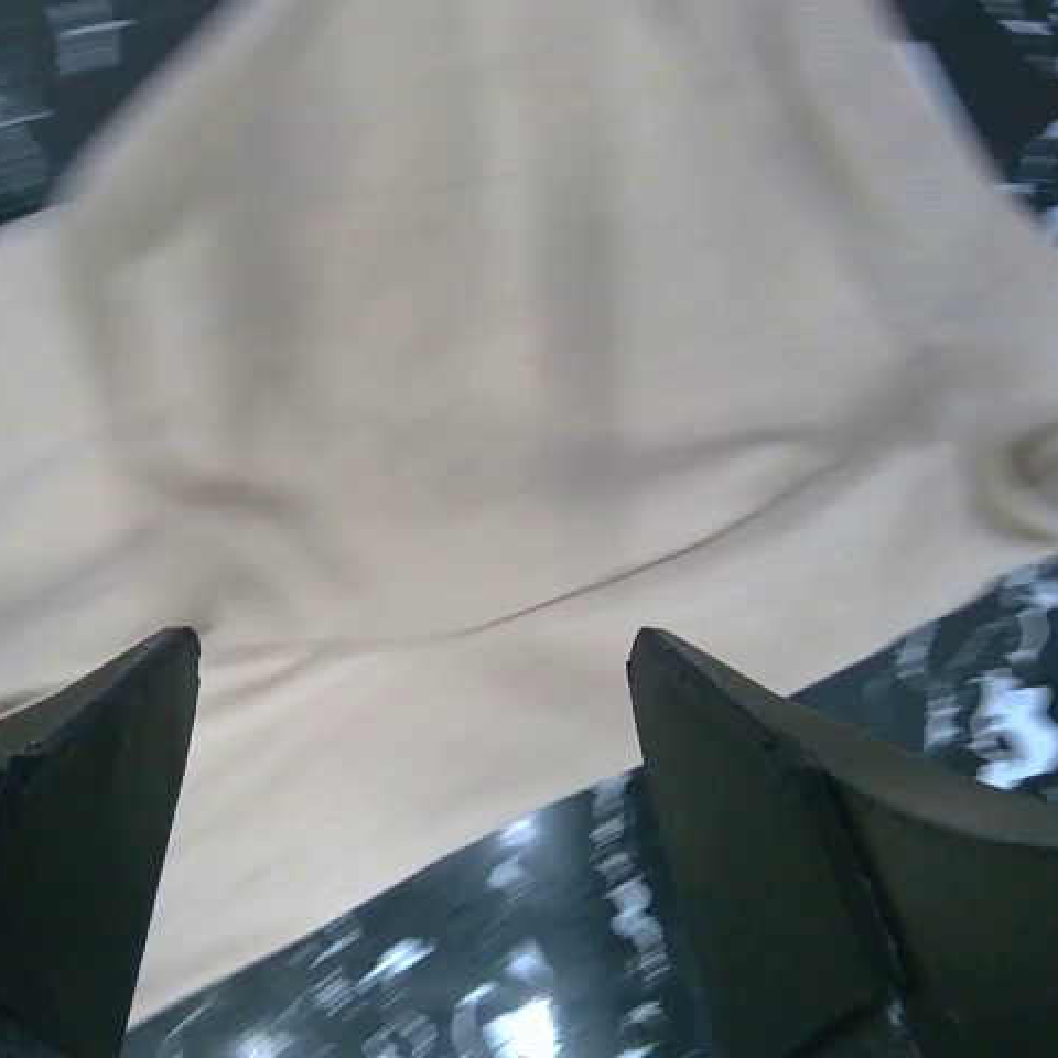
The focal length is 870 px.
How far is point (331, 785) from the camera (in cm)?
25.6
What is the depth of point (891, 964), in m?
0.07
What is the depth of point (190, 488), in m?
0.24
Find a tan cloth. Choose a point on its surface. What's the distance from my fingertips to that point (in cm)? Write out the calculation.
Where the fingertips would meet: pixel (410, 651), depth ~ 14.9 cm
Tan cloth: pixel (459, 342), depth ~ 22.8 cm
Forward = object depth - fingertip depth = 22.8 - 14.9 = 7.9 cm
Right of the fingertips ~ 1.2 cm
Down from the fingertips ~ -7.1 cm
Straight-line distance = sqrt(forward**2 + right**2 + down**2) = sqrt(7.9**2 + 1.2**2 + (-7.1)**2) = 10.7 cm
